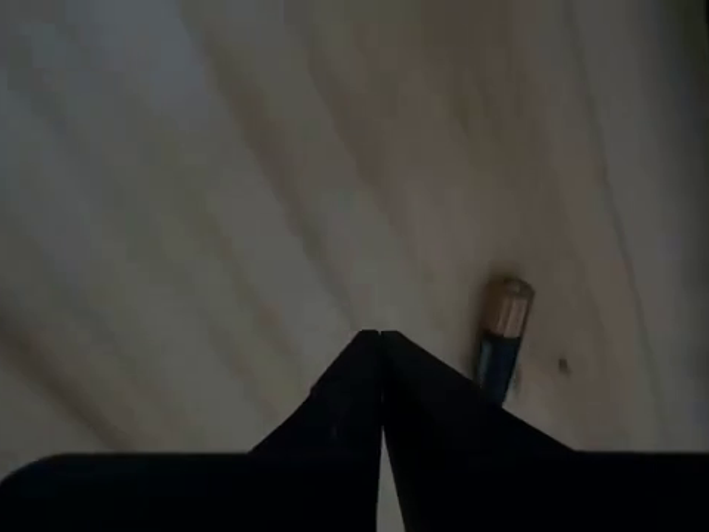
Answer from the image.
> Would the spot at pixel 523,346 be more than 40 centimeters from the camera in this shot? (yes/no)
no
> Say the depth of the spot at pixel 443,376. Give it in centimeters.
Depth: 8.0 centimeters.
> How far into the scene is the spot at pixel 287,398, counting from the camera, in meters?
Roughly 0.196 meters.
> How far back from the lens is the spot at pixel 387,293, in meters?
I'd say 0.176 meters.
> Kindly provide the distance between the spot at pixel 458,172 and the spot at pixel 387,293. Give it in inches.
Best guess: 1.9 inches.
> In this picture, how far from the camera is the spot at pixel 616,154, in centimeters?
Roughly 15.6 centimeters from the viewpoint.
